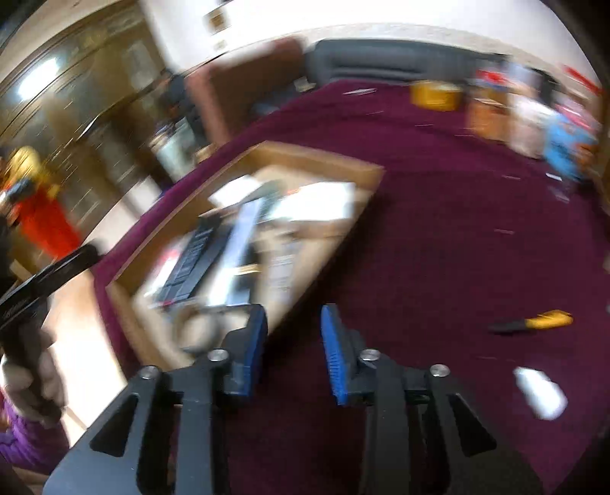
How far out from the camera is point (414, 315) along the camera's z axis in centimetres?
16.9

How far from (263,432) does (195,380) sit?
0.124 metres

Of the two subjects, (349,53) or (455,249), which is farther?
(349,53)

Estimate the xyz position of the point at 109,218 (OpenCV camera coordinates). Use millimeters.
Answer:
(-2041, -362, 2041)

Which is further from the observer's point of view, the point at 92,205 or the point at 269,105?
the point at 92,205

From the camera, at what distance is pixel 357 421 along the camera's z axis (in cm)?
13.3

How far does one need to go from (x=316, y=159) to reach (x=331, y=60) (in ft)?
4.824

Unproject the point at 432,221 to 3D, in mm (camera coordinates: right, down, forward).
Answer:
(149, -31, 217)

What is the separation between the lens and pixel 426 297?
0.174 m

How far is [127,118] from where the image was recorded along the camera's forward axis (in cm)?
64.0

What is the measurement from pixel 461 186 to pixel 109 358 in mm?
490

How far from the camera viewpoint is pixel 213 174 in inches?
14.71

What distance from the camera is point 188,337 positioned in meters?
0.203

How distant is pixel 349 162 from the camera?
257mm

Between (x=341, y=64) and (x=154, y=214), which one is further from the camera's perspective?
(x=341, y=64)

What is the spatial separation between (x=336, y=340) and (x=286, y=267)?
138 millimetres

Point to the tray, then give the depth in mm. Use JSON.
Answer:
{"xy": [316, 155], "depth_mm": 284}

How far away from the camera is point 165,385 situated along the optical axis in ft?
0.214
